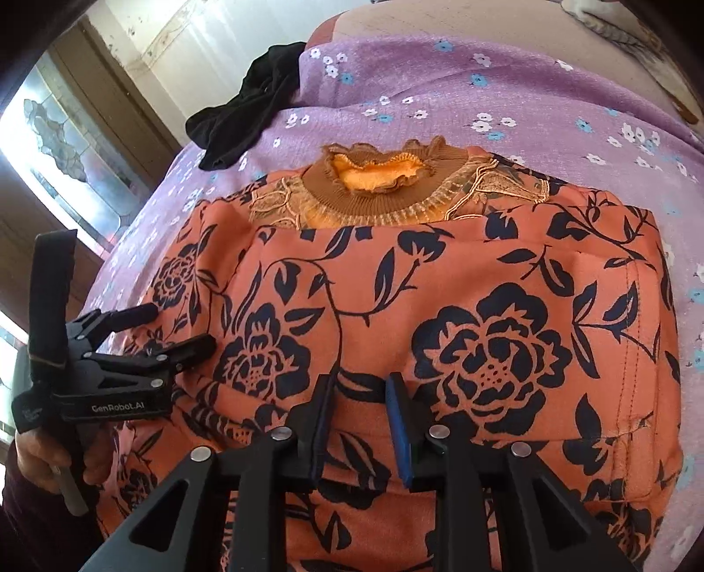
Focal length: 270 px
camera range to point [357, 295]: 14.0 cm
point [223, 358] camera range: 15.4 cm
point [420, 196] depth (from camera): 17.4 cm
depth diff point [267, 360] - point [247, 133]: -24.3 cm
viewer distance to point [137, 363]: 11.5 cm
